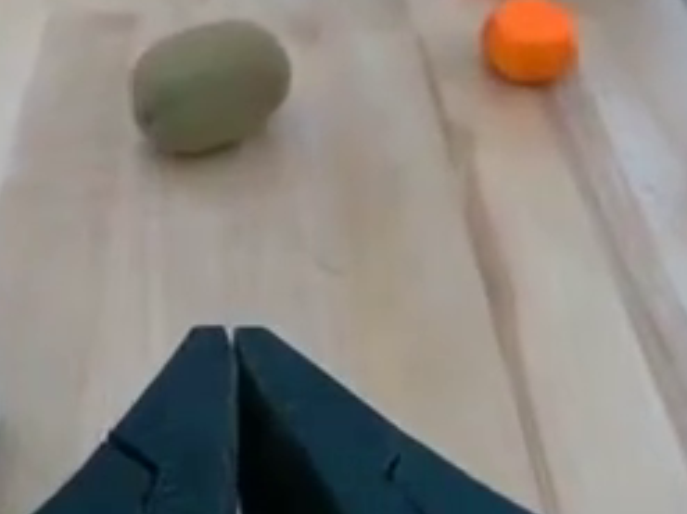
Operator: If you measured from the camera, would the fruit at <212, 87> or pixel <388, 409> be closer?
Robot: Pixel <388, 409>.
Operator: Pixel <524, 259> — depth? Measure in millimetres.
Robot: Around 356 mm.
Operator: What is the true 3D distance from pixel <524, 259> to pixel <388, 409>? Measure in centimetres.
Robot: Around 9.0 cm.
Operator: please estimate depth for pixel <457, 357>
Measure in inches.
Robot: Around 12.6 in.
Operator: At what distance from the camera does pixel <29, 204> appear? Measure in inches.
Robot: Around 13.6 in.
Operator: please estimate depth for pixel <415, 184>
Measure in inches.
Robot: Around 14.9 in.
